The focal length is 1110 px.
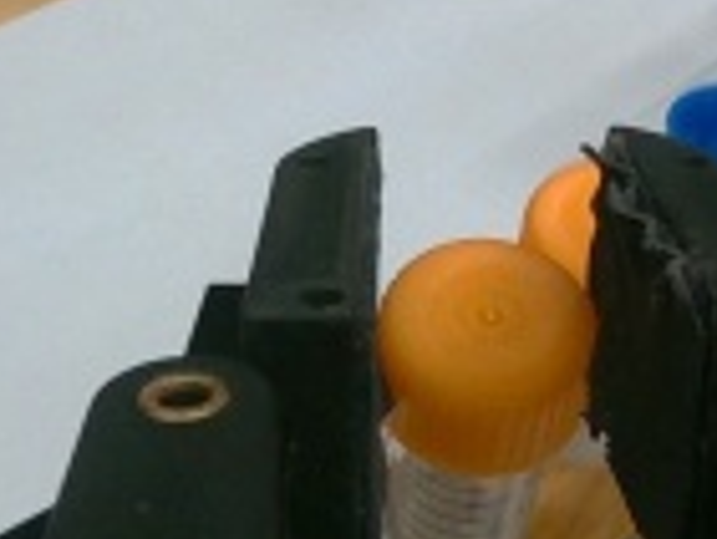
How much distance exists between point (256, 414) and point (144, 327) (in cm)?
21.2

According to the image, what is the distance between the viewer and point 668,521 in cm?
8.0

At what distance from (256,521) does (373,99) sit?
28.9cm

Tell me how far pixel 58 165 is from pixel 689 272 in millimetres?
266

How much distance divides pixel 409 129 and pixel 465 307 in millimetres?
248

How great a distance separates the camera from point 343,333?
0.076 meters

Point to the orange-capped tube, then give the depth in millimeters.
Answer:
(480, 404), 84 millimeters

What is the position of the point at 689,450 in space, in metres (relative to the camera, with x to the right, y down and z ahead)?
(0.023, 0.012, 0.076)

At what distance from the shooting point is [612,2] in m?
0.382

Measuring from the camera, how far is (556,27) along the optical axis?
1.212 ft

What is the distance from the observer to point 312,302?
0.257 ft

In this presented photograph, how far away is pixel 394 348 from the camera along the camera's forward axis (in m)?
0.086

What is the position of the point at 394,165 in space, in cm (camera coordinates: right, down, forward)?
(1.1, -3.1, 32.0)

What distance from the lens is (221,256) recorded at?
0.961 ft

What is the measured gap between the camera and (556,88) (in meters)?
0.347
